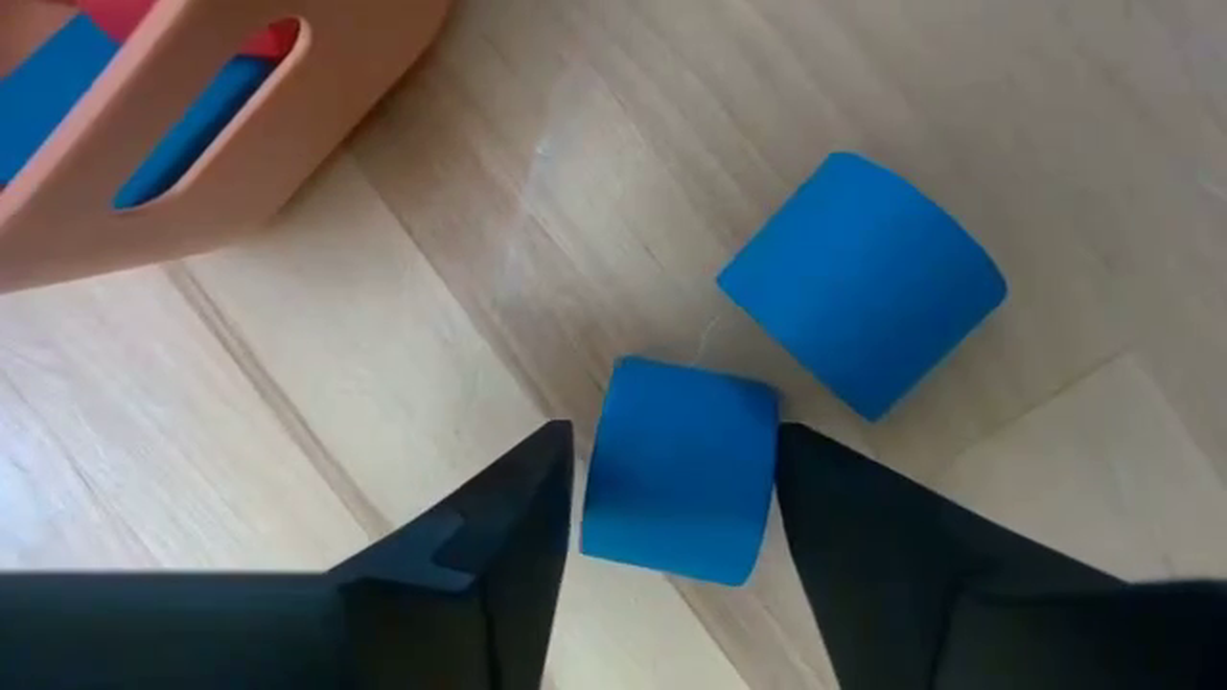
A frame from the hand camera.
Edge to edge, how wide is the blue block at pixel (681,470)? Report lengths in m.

0.029 metres

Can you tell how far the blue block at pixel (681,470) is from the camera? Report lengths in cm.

10.0 centimetres

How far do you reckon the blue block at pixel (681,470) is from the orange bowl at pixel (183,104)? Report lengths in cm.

8.4 centimetres

